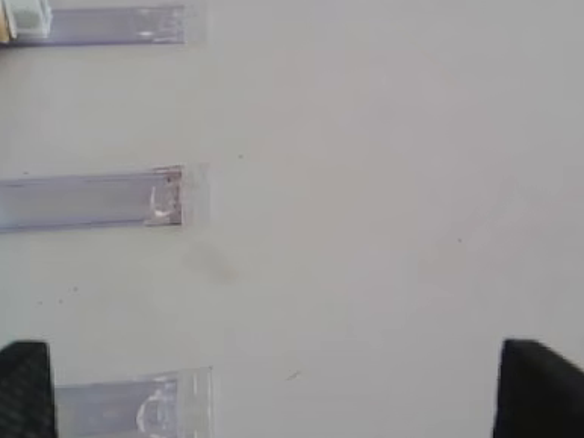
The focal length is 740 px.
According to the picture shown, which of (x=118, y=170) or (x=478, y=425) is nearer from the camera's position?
(x=478, y=425)

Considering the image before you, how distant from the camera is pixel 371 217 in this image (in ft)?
1.181

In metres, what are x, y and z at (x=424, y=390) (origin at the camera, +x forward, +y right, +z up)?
(0.307, 0.055, -0.071)

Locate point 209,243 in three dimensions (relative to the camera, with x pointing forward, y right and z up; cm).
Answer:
(34.4, -3.9, -1.1)

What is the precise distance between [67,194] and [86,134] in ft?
0.137

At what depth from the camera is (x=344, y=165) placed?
1.246 feet

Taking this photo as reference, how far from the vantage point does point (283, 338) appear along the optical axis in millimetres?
317

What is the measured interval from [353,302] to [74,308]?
12.2cm

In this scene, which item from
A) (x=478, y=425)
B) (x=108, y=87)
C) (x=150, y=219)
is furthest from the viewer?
(x=108, y=87)

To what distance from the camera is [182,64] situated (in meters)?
0.420

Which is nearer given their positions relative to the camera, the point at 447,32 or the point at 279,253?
the point at 279,253

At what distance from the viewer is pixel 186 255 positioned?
33.9 centimetres

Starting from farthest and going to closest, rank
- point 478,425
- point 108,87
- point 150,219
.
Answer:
1. point 108,87
2. point 150,219
3. point 478,425

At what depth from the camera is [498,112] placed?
41.2 centimetres

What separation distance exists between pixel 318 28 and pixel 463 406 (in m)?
0.246

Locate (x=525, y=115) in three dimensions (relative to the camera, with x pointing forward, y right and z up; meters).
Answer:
(0.411, 0.128, 0.056)

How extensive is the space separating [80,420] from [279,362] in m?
0.083

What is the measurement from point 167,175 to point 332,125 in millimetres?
94

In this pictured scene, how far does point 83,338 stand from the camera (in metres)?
0.310

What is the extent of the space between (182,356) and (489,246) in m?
0.155

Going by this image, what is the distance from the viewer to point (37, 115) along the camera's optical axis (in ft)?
1.269

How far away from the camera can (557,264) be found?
1.156ft
